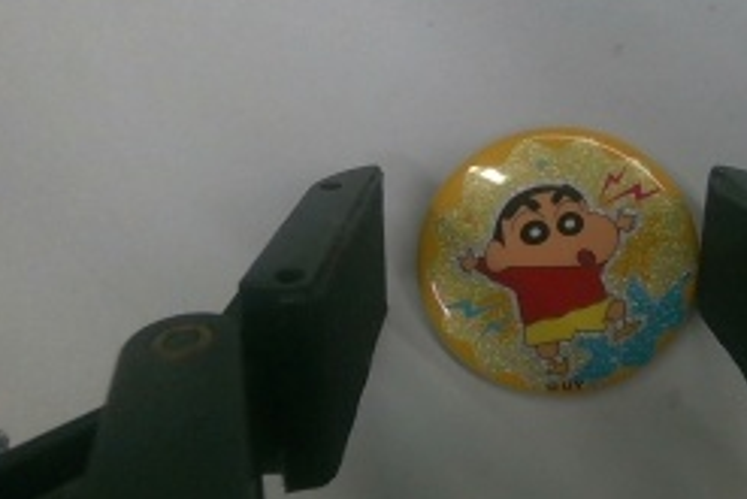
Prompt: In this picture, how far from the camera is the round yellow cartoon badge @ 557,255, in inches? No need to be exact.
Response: 4 in

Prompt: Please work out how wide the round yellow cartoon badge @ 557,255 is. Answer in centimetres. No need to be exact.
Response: 4 cm

